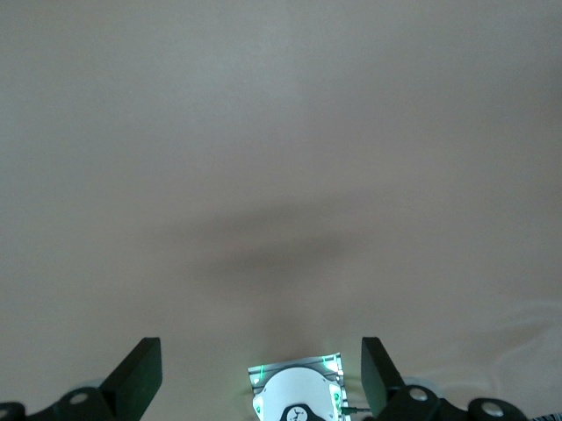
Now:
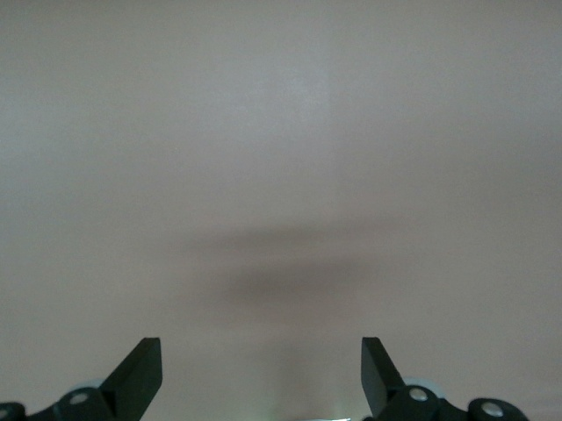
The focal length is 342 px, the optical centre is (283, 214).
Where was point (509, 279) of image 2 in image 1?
[483, 203]
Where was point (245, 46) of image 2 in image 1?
out of view
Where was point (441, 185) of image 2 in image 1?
[410, 113]
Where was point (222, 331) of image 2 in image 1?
[203, 285]
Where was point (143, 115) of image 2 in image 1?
[90, 62]
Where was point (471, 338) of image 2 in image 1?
[449, 266]
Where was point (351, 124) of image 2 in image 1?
[313, 55]
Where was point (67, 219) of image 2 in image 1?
[23, 184]
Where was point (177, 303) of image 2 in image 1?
[153, 261]
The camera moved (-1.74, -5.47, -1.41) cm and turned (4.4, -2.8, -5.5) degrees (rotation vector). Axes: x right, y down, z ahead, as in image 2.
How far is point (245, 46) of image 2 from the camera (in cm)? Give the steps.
In image 1: out of view, so can't triangulate
Depth by eye ≈ 54.7 cm
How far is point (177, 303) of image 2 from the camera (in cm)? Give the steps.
In image 1: (153, 261)
Lens distortion: small
Corrected for the turn = (153, 261) rotated by (-4.4, 2.8, 5.5) degrees = (165, 275)
Disparity in y = 275 - 303 = -28 px
Pixels from centre = 275 - 214 = 61 px
Depth = (focal length × move down - pixels from centre × move ahead) / disparity = (342 × (-5.47) - 61 × (-1.41)) / (-28) = (-1870.74 - (-86.01)) / (-28) = -1784.73 / (-28) = 63.7 cm
